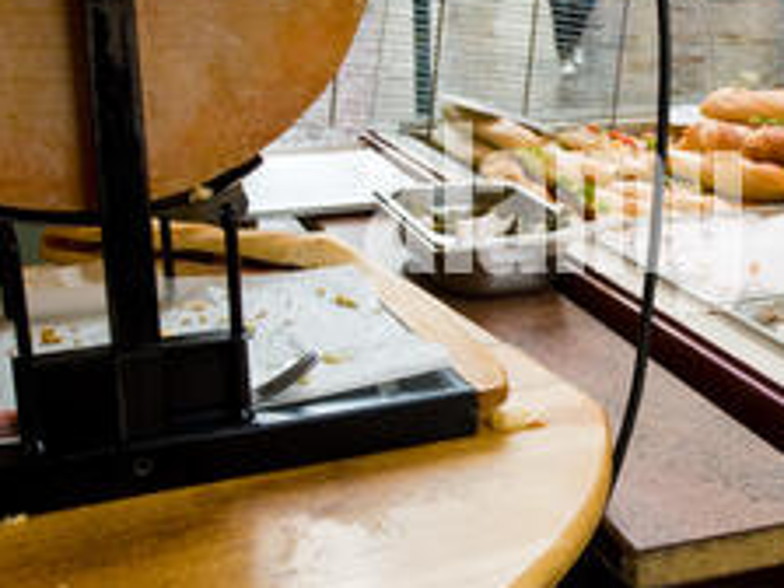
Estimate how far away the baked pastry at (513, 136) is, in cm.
269.2
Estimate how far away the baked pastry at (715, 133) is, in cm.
260.2
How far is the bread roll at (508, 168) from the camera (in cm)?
247.1
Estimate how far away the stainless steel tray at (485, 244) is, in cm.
202.9
